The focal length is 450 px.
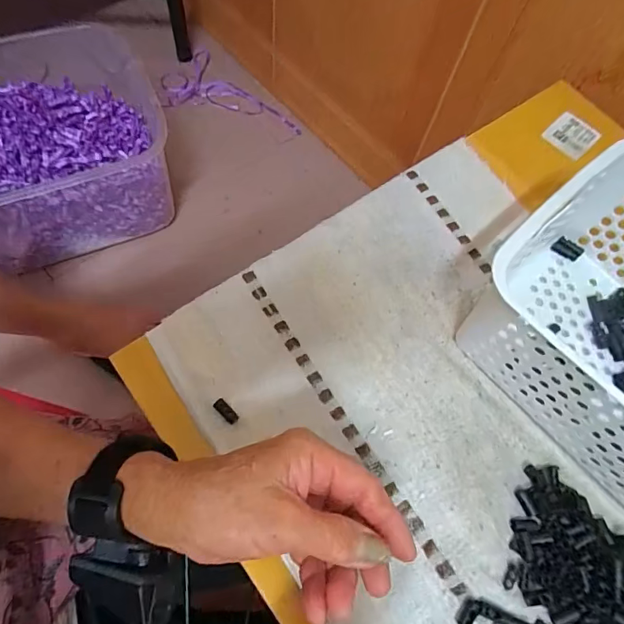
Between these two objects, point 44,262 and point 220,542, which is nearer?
point 220,542

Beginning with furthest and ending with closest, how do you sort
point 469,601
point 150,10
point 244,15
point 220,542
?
point 244,15
point 150,10
point 469,601
point 220,542

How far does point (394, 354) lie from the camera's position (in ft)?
1.243

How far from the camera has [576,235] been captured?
42.5 cm

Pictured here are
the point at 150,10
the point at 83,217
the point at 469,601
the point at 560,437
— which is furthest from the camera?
the point at 150,10

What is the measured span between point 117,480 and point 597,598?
32.5cm

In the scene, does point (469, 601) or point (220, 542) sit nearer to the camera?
point (220, 542)

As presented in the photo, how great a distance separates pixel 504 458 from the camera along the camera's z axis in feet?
1.151

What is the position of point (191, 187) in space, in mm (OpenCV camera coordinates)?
(-269, -278, 991)

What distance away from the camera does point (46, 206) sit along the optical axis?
0.787 m

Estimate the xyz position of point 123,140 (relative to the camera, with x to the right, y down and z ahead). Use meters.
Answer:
(-0.376, -0.342, 0.888)

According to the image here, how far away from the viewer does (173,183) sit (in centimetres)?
98.4

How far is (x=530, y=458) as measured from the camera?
0.350 metres

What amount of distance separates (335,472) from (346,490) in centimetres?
1.2

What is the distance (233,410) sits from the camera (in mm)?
343

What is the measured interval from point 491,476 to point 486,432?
3.3cm

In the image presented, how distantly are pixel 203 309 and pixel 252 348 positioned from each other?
53 millimetres

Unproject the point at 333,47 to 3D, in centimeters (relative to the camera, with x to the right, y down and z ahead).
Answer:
(5.4, -65.6, 110.4)

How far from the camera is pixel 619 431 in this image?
0.339m

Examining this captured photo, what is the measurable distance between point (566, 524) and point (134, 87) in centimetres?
119.5

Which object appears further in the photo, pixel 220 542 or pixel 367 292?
pixel 367 292

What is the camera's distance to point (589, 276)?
1.383 ft

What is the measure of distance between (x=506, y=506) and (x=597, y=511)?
0.239ft
